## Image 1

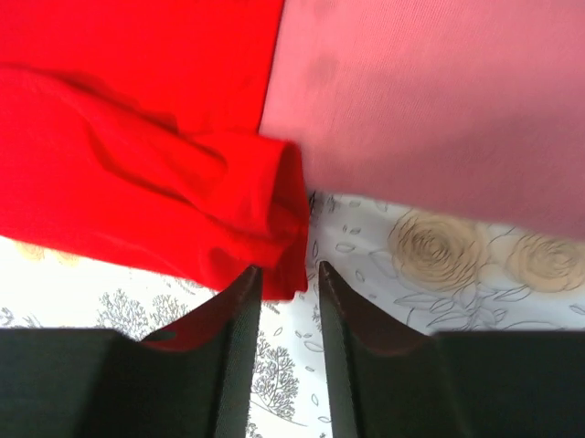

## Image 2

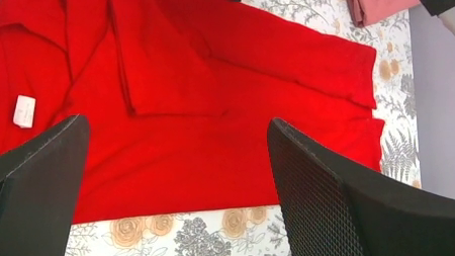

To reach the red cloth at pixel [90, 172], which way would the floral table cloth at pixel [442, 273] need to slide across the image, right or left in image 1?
Left.

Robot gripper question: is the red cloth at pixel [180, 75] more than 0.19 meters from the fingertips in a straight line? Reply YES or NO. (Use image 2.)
YES.

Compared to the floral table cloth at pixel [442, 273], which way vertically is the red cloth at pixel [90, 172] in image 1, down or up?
Up.

